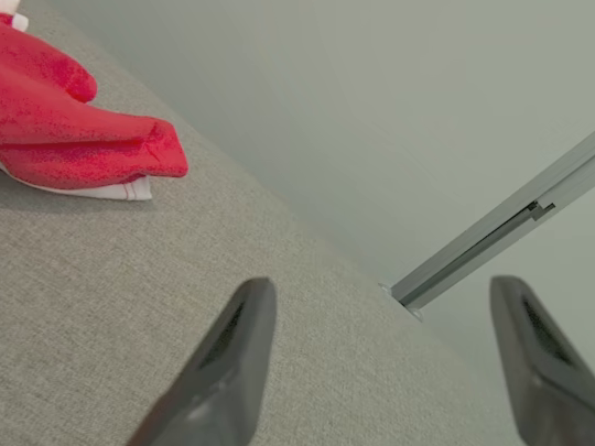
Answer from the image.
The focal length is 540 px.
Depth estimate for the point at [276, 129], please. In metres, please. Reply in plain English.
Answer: Seen from the camera, the point at [276, 129] lies at a depth of 0.710 metres.
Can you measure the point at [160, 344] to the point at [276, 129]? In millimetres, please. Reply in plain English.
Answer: The 3D distance between the point at [160, 344] and the point at [276, 129] comes to 489 millimetres.
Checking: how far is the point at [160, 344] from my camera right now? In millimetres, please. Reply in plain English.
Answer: In camera coordinates, the point at [160, 344] has a depth of 254 millimetres.
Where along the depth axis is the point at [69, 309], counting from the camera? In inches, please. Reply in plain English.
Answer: Seen from the camera, the point at [69, 309] lies at a depth of 9.3 inches.
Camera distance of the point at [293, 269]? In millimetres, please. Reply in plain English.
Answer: The distance from the camera to the point at [293, 269] is 382 millimetres.
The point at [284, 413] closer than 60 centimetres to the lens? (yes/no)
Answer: yes
